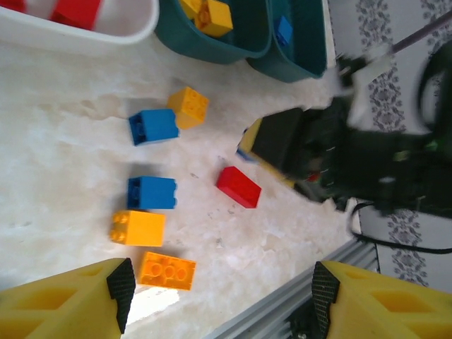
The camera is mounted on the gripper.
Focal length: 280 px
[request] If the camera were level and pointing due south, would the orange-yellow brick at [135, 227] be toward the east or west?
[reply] East
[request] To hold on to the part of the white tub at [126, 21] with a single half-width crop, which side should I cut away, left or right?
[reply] Right
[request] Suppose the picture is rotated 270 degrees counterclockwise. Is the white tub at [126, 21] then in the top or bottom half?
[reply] Top
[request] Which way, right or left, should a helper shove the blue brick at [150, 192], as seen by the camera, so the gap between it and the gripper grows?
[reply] Left
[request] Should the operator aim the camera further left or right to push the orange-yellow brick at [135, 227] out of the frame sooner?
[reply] Right
